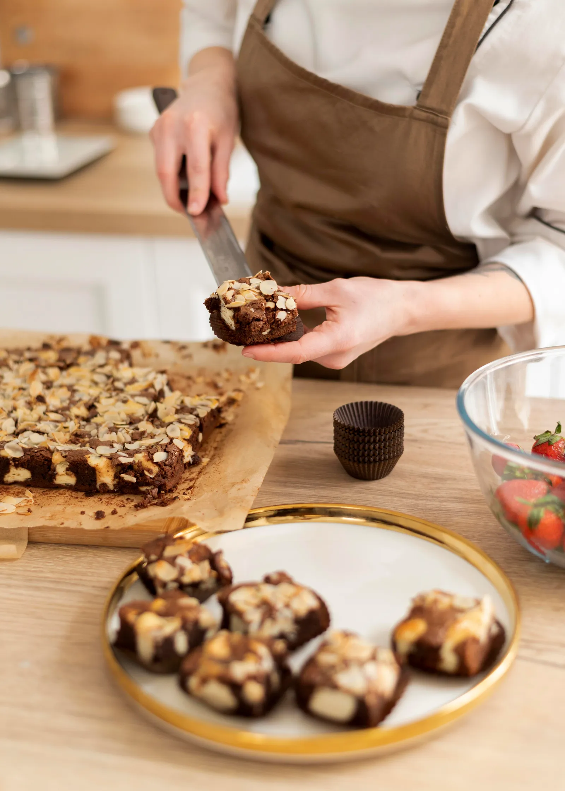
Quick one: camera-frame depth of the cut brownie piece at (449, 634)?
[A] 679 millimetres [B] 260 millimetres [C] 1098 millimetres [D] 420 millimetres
A

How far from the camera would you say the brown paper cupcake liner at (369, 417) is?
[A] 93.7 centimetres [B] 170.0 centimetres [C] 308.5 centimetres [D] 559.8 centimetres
A

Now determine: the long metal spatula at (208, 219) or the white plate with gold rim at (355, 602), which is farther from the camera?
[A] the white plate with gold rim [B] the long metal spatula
B

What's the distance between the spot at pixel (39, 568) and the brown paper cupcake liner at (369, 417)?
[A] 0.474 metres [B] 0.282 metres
B

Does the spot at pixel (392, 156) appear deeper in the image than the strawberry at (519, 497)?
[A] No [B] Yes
B

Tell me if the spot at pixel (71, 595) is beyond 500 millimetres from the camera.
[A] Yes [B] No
A

